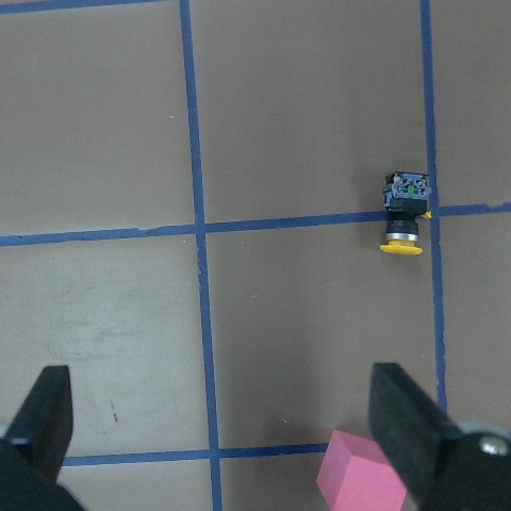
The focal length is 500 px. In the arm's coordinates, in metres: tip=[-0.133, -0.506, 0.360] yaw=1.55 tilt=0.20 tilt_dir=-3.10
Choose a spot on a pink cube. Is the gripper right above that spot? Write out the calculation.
Pink cube: at (357, 478)
Spot straight below the gripper: (209, 287)
Error right in the image: about 0.133 m
Error up in the image: about -0.173 m
Image right, in the arm's axes = (cos(yaw), sin(yaw)) = (cos(1.55), sin(1.55)) = (0.021, 1.000)
Image up, in the arm's axes = (-sin(yaw), cos(yaw)) = (-1.000, 0.021)
Move = error right * image right + error up * image up = 0.133 * (0.021, 1.000) + (-0.173) * (-1.000, 0.021) = (0.176, 0.129) m
Target = tip + move = (-0.133, -0.506) + (0.176, 0.129) = (0.043, -0.377) m
Distance to move = sqrt(0.176^2 + 0.129^2) = 0.218 m
Lined up (within 0.02 m)? 0.218 >= 0.02, so no
